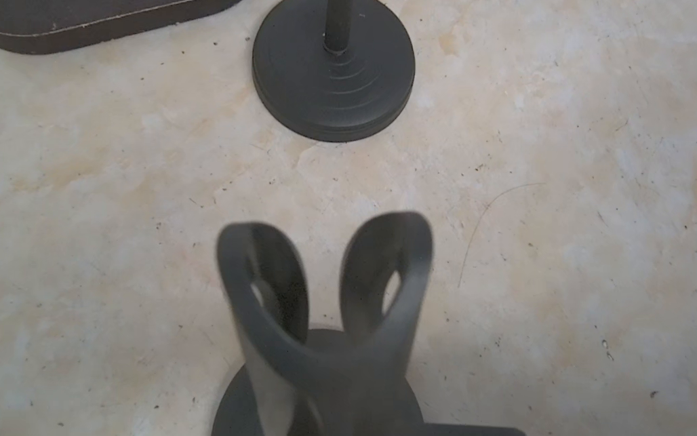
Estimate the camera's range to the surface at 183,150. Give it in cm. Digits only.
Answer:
29.0
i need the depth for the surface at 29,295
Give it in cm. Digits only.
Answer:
25.0
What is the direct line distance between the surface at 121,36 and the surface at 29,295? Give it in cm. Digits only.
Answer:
17.2
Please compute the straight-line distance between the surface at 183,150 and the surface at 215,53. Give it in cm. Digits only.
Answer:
7.5
